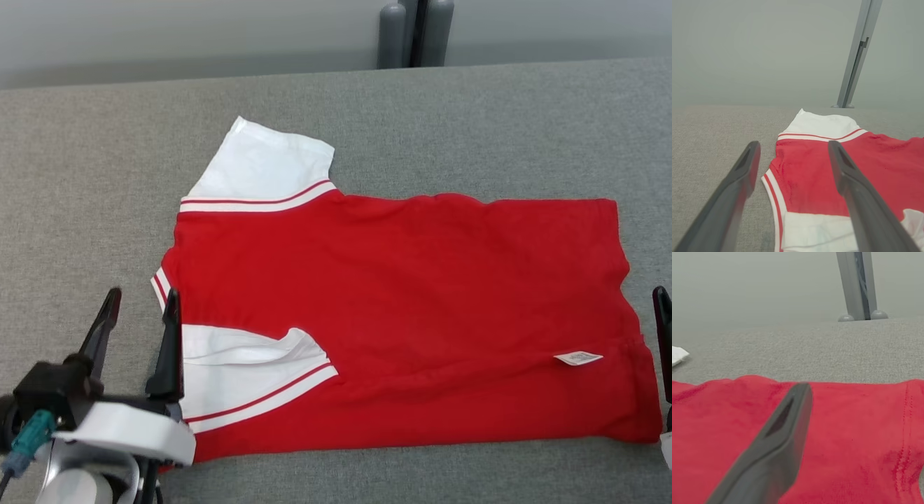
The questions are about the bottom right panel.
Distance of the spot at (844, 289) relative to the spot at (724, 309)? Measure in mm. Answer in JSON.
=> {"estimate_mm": 291}
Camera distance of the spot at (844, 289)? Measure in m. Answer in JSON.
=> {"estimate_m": 0.710}
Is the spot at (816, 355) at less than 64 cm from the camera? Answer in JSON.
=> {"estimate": true}
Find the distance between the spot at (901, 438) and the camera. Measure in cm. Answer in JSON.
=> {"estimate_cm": 22.2}
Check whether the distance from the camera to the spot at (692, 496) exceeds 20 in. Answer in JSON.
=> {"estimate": false}
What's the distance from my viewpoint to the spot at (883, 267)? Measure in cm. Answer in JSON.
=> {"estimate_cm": 65.9}
